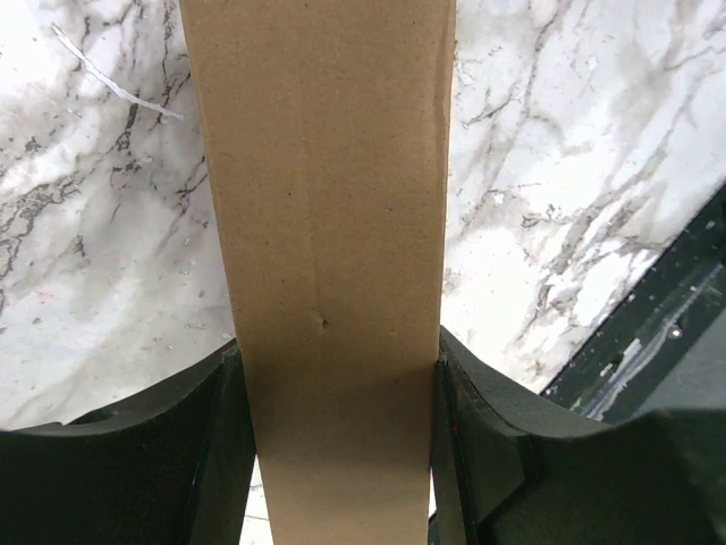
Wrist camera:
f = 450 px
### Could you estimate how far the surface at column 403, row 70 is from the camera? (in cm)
I'd estimate 8.3 cm.

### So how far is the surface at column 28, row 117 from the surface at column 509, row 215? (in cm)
Close to 21.2 cm.

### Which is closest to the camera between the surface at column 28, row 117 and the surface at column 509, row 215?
The nearer one is the surface at column 28, row 117.

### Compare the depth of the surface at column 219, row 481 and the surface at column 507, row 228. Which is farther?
the surface at column 507, row 228

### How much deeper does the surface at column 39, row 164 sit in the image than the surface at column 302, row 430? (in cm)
The gap is 2.4 cm.

